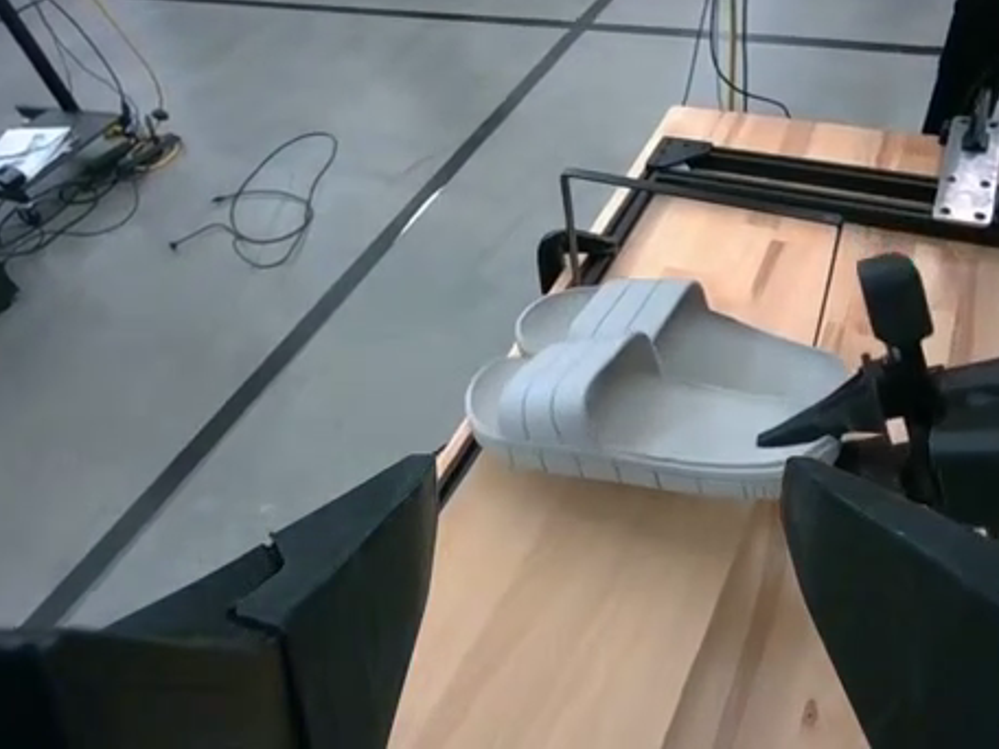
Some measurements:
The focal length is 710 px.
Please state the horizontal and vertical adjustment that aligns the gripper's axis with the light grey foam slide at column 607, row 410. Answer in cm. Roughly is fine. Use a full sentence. In the tool frame, pointing the fingers straight at the light grey foam slide at column 607, row 410 calls for a shift of 3 cm to the right and 13 cm down.
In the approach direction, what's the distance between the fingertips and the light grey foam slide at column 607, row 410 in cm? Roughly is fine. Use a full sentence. The along-axis distance from the fingertips to the light grey foam slide at column 607, row 410 works out to 32 cm.
